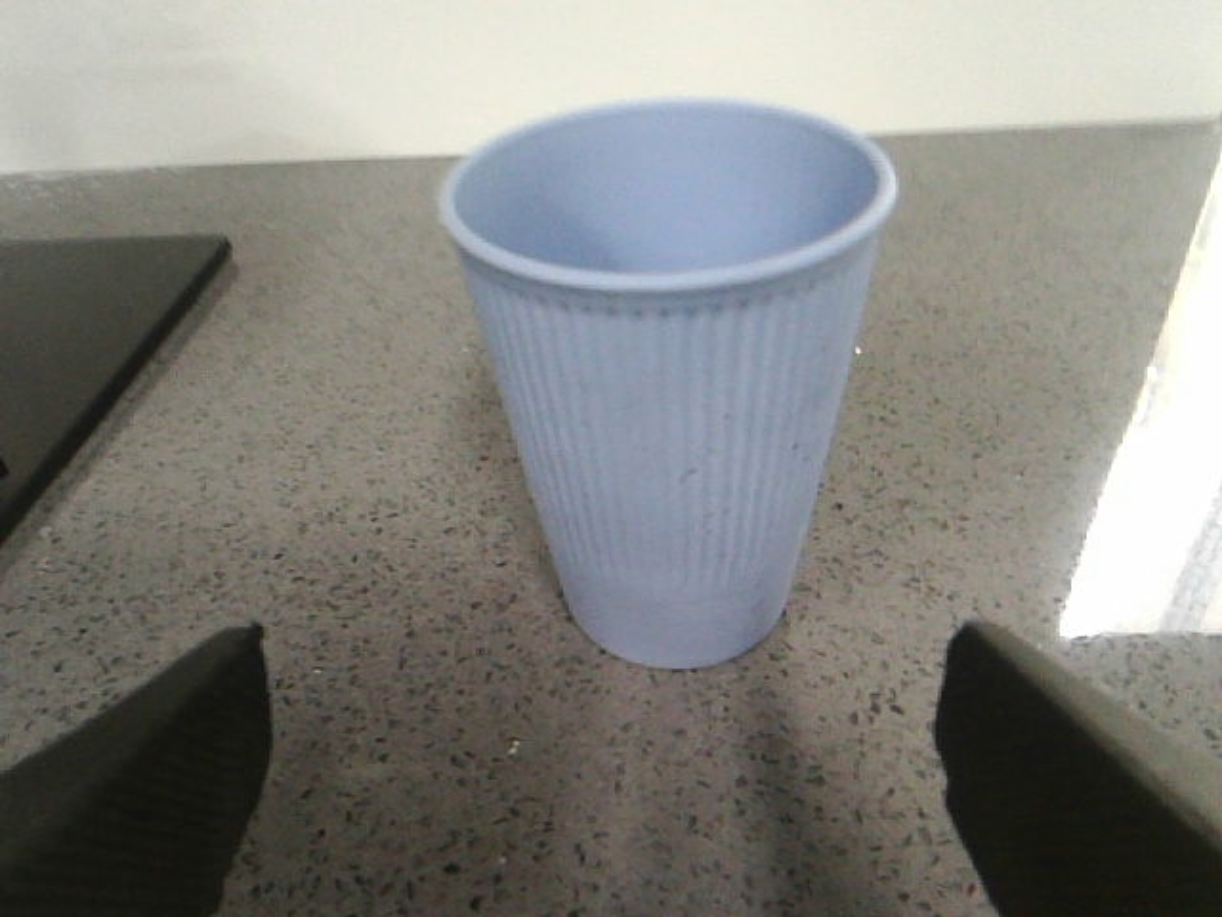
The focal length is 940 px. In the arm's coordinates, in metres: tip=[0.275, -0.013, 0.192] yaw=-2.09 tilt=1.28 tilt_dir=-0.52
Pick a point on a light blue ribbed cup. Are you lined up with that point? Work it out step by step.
Light blue ribbed cup: pixel (669, 256)
Where the gripper would land if it went straight down: below the picture
Offset right in the picture ≈ 0.012 m
Offset up in the picture ≈ 0.121 m
Picture right, in the arm's axes = (cos(yaw), sin(yaw)) = (cos(-2.09), sin(-2.09)) = (-0.496, -0.868)
Picture up, in the arm's axes = (-sin(yaw), cos(yaw)) = (0.868, -0.496)
Move = offset right · picture right + offset up · picture up = 0.012 · (-0.496, -0.868) + 0.121 · (0.868, -0.496) = (0.099, -0.070) m
Target = tip + move = (0.275, -0.013) + (0.099, -0.070) = (0.374, -0.083) m
Length of the move = √(0.099² + (-0.070)²) = 0.121 m
Lined up (within 0.02 m)? 0.121 ≥ 0.02, so no
